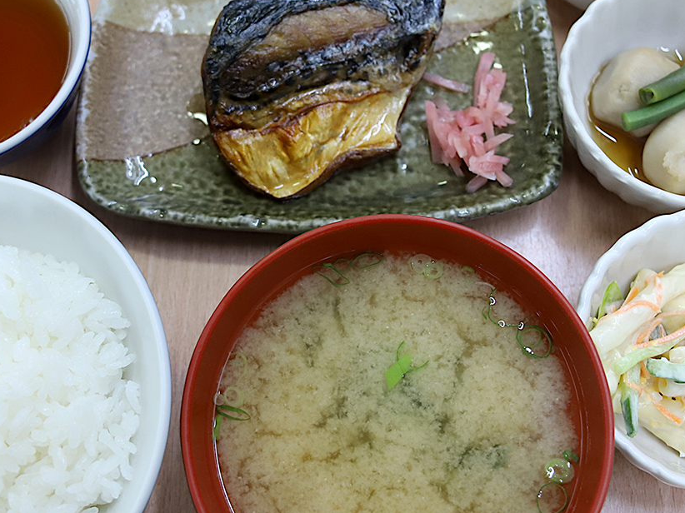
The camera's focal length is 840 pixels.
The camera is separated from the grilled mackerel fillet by 14.5 inches.
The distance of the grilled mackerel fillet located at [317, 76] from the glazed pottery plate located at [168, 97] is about 2.9 inches.
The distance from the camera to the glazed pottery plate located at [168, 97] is 15.3 inches.
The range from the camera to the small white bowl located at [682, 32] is 14.8 inches.
